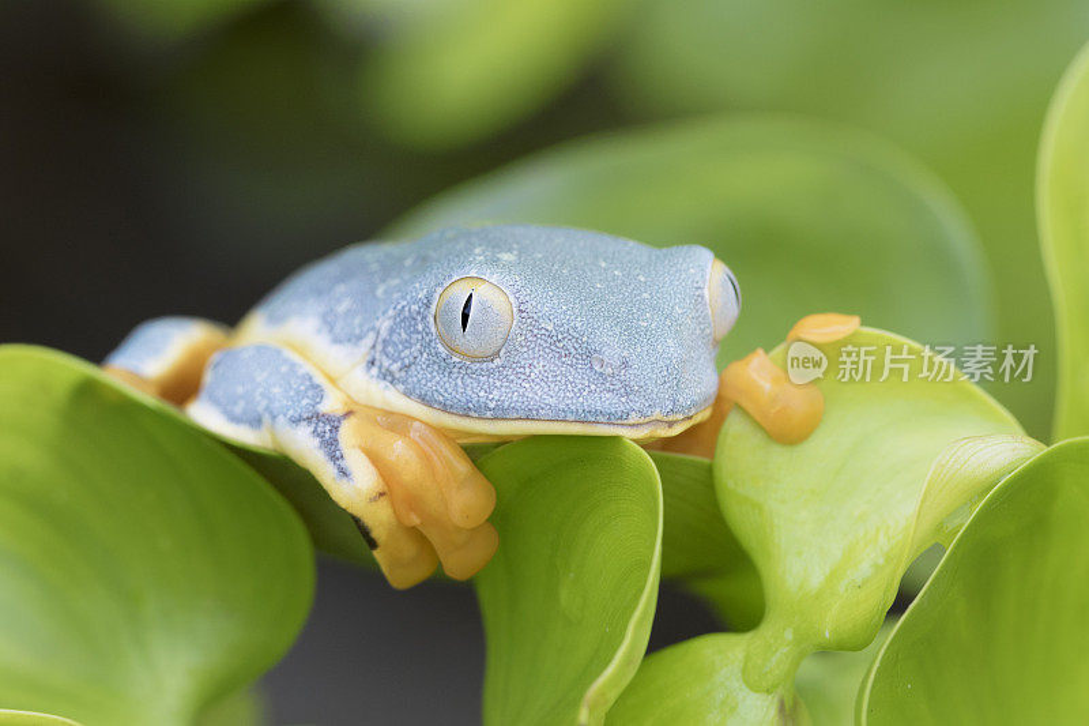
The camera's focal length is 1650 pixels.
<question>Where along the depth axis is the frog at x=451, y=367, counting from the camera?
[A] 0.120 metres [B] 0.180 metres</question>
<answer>[A] 0.120 metres</answer>
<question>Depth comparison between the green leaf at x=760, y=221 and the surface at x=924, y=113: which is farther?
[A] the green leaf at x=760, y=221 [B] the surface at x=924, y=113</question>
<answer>[B] the surface at x=924, y=113</answer>
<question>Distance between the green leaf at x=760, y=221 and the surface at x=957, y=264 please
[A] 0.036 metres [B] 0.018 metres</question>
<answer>[B] 0.018 metres</answer>
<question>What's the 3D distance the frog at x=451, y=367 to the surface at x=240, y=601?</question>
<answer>0.023 metres</answer>
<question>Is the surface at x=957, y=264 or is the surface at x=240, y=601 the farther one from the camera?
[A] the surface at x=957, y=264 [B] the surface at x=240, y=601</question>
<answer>[A] the surface at x=957, y=264</answer>
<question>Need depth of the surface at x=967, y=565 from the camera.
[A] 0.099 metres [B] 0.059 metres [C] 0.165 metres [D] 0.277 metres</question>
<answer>[A] 0.099 metres</answer>
